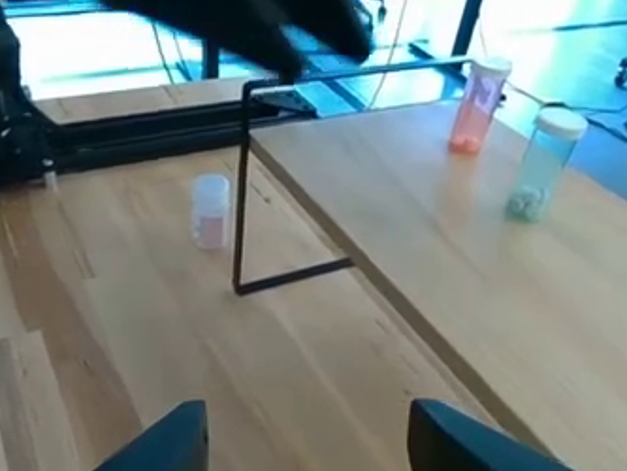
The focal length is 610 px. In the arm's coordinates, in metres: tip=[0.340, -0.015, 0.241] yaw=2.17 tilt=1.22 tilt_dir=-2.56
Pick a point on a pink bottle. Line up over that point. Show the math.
Pink bottle: pixel (494, 66)
Where the gripper would land: below the image
Gap right in the image ≈ 0.137 m
Gap up in the image ≈ 0.322 m
Image right, in the arm's axes = (cos(yaw), sin(yaw)) = (cos(2.17), sin(2.17)) = (-0.564, 0.826)
Image up, in the arm's axes = (-sin(yaw), cos(yaw)) = (-0.826, -0.564)
Move = gap right * image right + gap up * image up = 0.137 * (-0.564, 0.826) + 0.322 * (-0.826, -0.564) = (-0.343, -0.068) m
Goal = tip + move = (0.340, -0.015) + (-0.343, -0.068) = (-0.003, -0.083) m
Length of the move = sqrt((-0.343)^2 + (-0.068)^2) = 0.350 m
Lined up to begin with (within 0.02 m)? 0.350 >= 0.02, so no
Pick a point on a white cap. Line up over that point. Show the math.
White cap: pixel (560, 121)
Where the gripper would land: below the image
Gap right in the image ≈ 0.151 m
Gap up in the image ≈ 0.247 m
Image right, in the arm's axes = (cos(yaw), sin(yaw)) = (cos(2.17), sin(2.17)) = (-0.564, 0.826)
Image up, in the arm's axes = (-sin(yaw), cos(yaw)) = (-0.826, -0.564)
Move = gap right * image right + gap up * image up = 0.151 * (-0.564, 0.826) + 0.247 * (-0.826, -0.564) = (-0.289, -0.015) m
Goal = tip + move = (0.340, -0.015) + (-0.289, -0.015) = (0.051, -0.030) m
Length of the move = sqrt((-0.289)^2 + (-0.015)^2) = 0.289 m
Lined up to begin with (within 0.02 m)? 0.289 >= 0.02, so no
